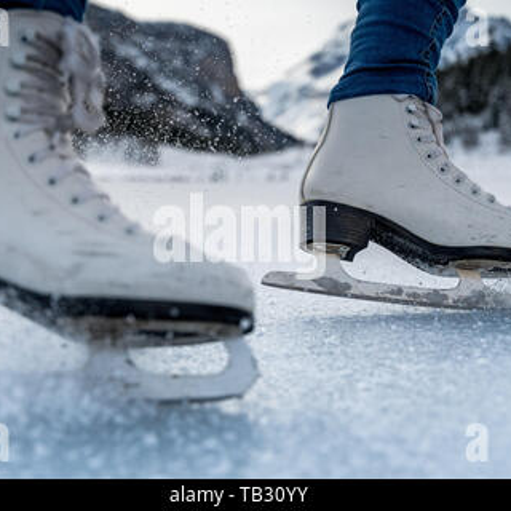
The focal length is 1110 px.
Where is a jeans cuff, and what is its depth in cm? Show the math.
Location: (380, 85)
Endpoints: (332, 90), (427, 85)
Size in pixels = sqrt((427 - 332)^2 + (90 - 85)^2) = 95 px
Physical size: about 9.6 cm
Distance = focal length * physical size / size in pixels = 1110 * 9.6 / 95 = 112.2 cm
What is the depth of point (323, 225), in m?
1.12
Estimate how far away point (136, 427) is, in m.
0.74
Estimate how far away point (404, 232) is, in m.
1.12
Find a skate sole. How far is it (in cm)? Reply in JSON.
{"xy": [411, 246], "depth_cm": 113.3}
